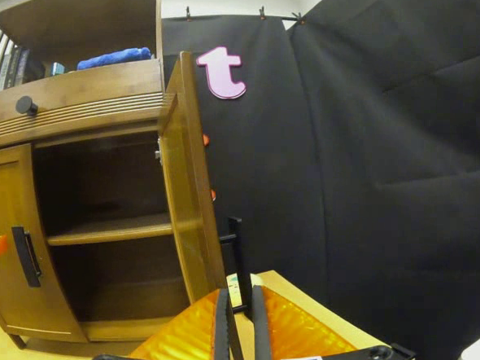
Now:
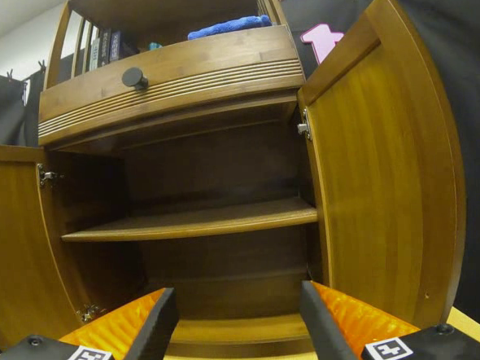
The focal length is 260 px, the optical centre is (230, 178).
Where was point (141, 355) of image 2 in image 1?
on the gripper
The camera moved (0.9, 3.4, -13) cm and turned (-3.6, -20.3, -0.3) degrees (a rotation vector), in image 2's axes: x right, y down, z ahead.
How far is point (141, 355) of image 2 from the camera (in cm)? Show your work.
Match in image 1: it moves with the camera, so can't triangulate
Depth ≈ 7.6 cm
